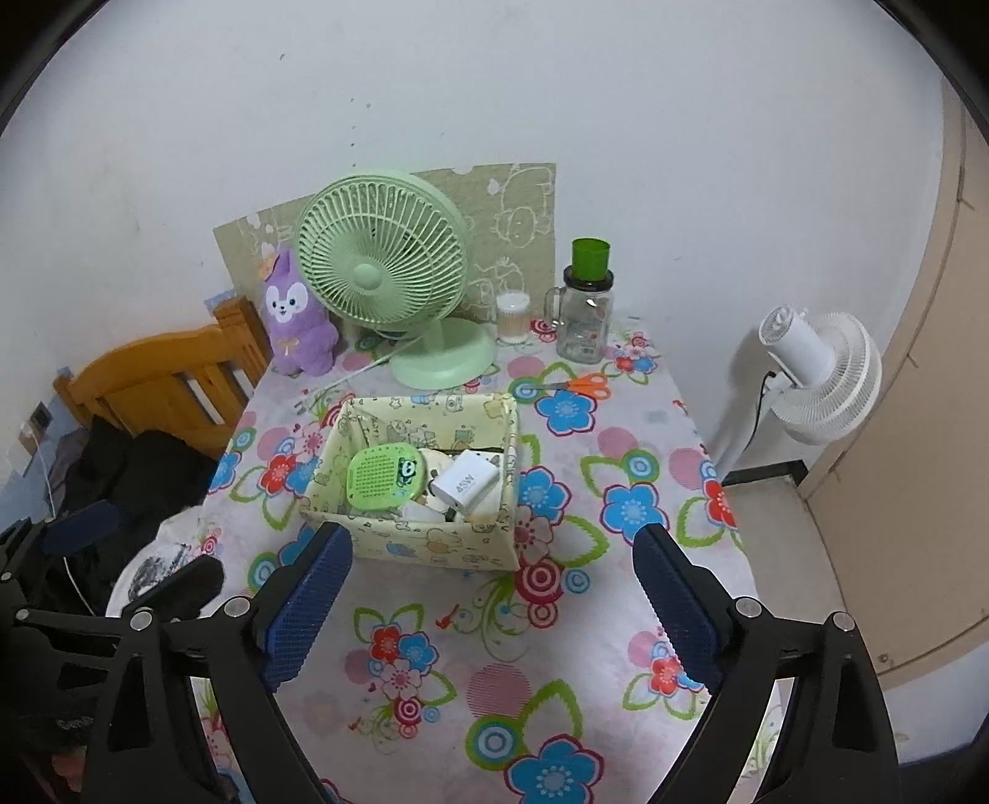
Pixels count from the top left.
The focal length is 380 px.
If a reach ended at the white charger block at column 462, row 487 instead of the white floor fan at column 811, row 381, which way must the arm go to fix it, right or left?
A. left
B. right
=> B
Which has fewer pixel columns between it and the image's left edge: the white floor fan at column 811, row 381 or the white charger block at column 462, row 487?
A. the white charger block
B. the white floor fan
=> A
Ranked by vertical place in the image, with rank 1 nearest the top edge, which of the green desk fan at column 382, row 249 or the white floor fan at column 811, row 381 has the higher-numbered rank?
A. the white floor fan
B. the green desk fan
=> A
